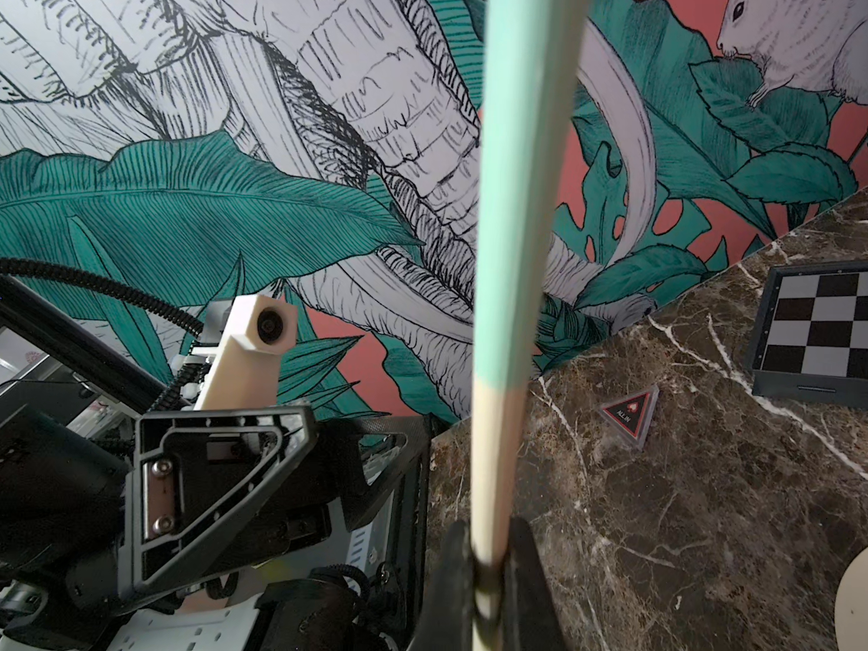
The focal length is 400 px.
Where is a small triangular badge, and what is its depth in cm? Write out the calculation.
Location: (627, 412)
Opposite edges: (618, 429), (658, 389)
Apparent span = sqrt((658 - 618)^2 + (429 - 389)^2) = 57 px
True span ≈ 5.8 cm
Distance = focal length * true span / apparent span = 400 * 5.8 / 57 = 40.7 cm
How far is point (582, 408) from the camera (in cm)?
47.2
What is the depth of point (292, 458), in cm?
15.4
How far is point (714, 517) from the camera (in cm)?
32.1
